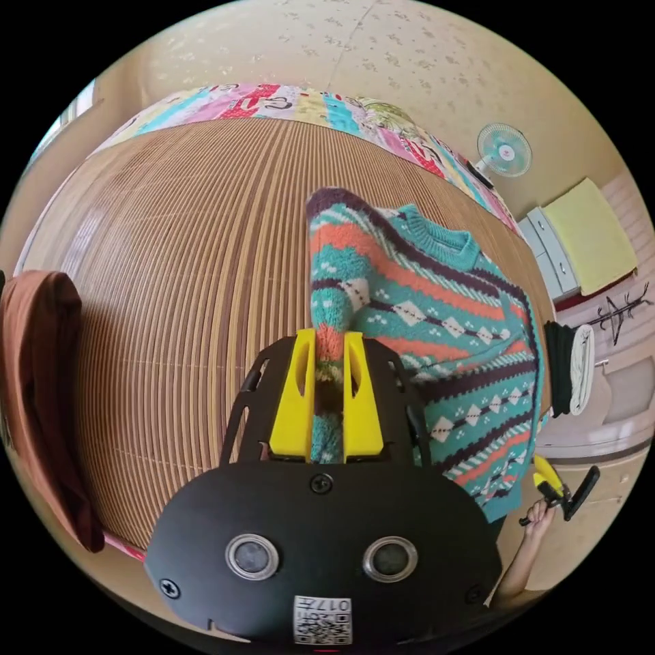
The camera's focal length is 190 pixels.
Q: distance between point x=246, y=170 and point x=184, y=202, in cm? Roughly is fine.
The direct distance between point x=246, y=170 and point x=184, y=202 works out to 13cm.
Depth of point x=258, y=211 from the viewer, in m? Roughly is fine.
The camera sees point x=258, y=211 at a depth of 0.25m.
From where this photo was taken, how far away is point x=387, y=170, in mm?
Point x=387, y=170 has a depth from the camera of 401mm.
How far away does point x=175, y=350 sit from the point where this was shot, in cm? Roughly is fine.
The distance between the lens and point x=175, y=350 is 18cm.
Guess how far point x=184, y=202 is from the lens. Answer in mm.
In this image, the depth of point x=184, y=202 is roughly 210mm.
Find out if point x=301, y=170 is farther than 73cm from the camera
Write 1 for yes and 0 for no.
0
